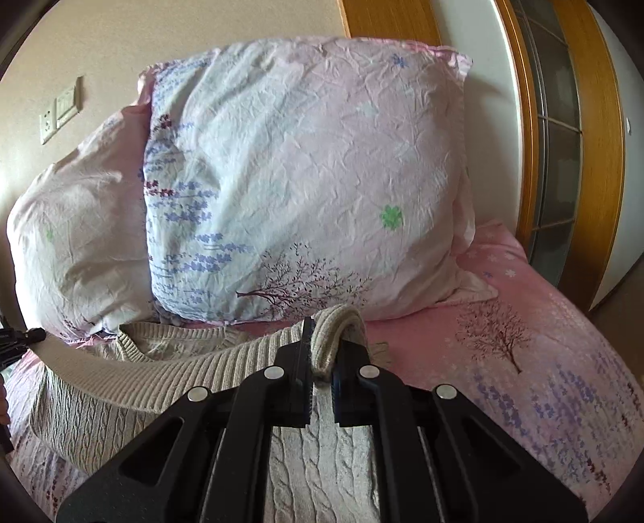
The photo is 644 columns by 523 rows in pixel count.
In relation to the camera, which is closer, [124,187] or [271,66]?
[271,66]

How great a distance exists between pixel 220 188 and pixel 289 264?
109 millimetres

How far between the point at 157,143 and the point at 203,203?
0.117 metres

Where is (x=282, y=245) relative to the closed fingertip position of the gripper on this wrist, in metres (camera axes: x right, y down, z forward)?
(-0.039, -0.052, 0.109)

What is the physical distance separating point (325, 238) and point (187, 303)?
19.1 centimetres

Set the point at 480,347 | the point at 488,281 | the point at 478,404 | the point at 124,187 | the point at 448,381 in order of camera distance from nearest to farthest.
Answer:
the point at 478,404 < the point at 448,381 < the point at 480,347 < the point at 124,187 < the point at 488,281

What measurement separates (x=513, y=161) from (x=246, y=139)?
0.508 meters

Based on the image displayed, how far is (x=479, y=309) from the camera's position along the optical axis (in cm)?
27.0

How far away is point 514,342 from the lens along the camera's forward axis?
209mm

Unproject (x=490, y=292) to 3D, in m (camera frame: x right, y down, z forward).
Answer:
(0.236, 0.044, 0.287)

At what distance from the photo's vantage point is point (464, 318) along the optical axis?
0.870 ft

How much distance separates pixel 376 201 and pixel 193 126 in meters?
0.230

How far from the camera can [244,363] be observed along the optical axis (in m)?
0.163

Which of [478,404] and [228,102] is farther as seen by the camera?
[228,102]

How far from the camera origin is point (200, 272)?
0.256 m

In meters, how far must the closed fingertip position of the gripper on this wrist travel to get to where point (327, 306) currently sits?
0.131

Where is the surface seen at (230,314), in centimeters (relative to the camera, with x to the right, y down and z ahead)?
(-11.0, 6.3, 27.9)

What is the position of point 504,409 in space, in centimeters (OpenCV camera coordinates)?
(16.8, 13.5, 14.9)

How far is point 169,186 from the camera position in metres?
0.236

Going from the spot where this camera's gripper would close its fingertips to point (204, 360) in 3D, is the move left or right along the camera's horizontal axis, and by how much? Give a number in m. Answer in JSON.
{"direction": "left", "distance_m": 0.098}

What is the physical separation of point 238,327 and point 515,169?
1.945 feet

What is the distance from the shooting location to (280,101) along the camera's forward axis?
0.707 ft

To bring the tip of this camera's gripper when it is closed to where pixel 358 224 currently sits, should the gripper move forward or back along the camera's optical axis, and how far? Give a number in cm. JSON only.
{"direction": "forward", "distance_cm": 10.0}

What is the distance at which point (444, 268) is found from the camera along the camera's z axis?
291mm

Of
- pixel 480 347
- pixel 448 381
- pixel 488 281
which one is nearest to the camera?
pixel 448 381

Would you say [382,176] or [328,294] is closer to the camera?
[382,176]

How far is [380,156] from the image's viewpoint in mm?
219
